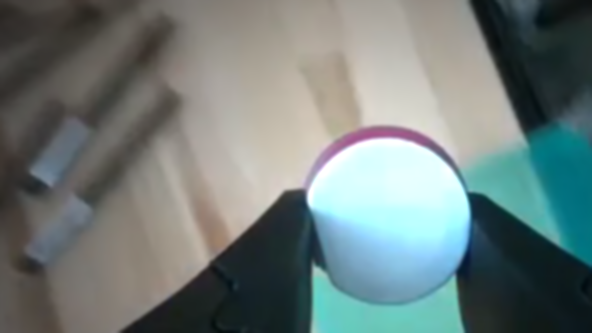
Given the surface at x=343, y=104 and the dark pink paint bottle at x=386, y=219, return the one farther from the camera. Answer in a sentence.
Of the surface at x=343, y=104 and the dark pink paint bottle at x=386, y=219, the one with the larger depth is the surface at x=343, y=104.
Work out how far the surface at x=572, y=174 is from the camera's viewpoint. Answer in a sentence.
Relative to the camera, the surface at x=572, y=174 sits at a depth of 14.0 inches.
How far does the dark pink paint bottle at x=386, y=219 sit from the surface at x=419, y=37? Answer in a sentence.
The vector from the surface at x=419, y=37 to the dark pink paint bottle at x=386, y=219 has a length of 12.9 inches.
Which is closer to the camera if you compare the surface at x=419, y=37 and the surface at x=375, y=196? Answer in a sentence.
Comparing how far the surface at x=419, y=37 and the surface at x=375, y=196 are from the camera, the nearer is the surface at x=375, y=196.
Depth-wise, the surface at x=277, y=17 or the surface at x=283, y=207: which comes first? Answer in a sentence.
The surface at x=277, y=17 and the surface at x=283, y=207 differ in depth, and the closer of them is the surface at x=283, y=207.
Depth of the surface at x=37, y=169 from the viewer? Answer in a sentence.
As far as I can tell, the surface at x=37, y=169 is 13.8 inches from the camera.
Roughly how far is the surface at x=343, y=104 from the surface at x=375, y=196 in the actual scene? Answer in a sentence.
The direct distance between the surface at x=343, y=104 and the surface at x=375, y=196 works out to 11.6 inches.
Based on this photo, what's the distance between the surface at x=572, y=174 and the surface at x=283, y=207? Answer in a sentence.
From the surface at x=572, y=174 to the surface at x=283, y=207 it is 12.1 inches.
